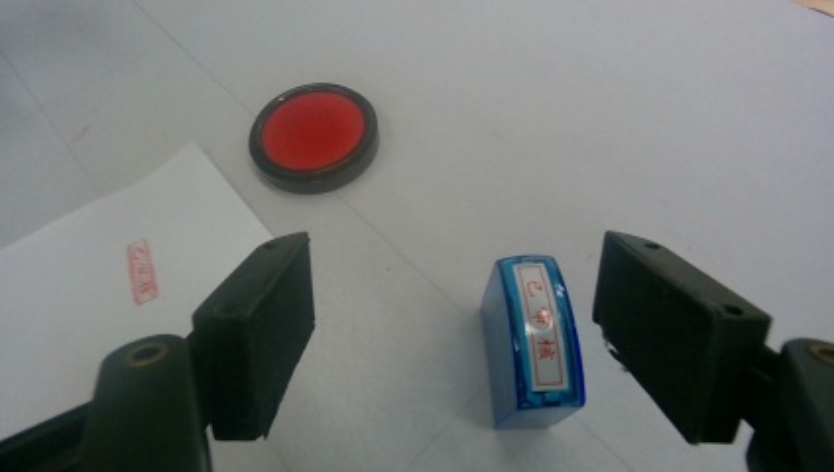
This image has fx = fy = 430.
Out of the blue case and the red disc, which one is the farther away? The red disc, it's more distant.
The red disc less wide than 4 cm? Nope
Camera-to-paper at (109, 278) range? I'd estimate 20.5 cm.
